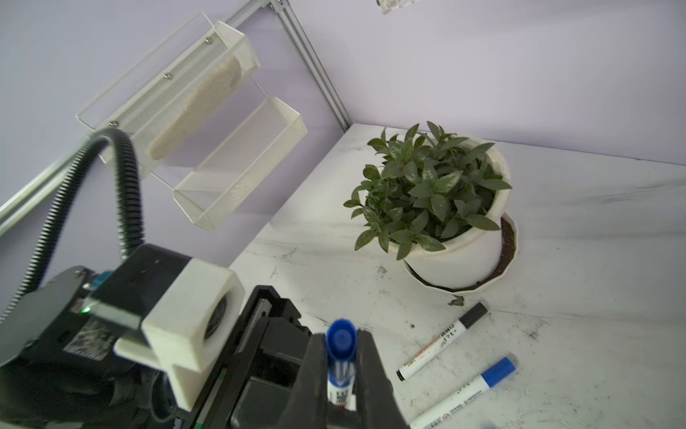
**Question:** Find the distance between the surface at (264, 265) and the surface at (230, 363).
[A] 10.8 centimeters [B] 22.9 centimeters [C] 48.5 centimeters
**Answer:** C

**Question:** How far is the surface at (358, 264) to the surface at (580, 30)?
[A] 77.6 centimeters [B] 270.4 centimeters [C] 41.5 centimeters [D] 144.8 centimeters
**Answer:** C

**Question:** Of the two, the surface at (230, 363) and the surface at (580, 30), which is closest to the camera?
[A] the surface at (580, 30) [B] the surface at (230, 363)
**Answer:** B

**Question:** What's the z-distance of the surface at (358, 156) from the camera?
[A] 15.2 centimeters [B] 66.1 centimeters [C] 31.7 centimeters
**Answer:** B

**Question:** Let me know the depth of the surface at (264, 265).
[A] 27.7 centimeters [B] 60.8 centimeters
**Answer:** B

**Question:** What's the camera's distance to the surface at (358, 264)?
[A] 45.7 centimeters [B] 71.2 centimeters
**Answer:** A

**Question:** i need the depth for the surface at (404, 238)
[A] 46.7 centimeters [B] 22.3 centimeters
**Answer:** B

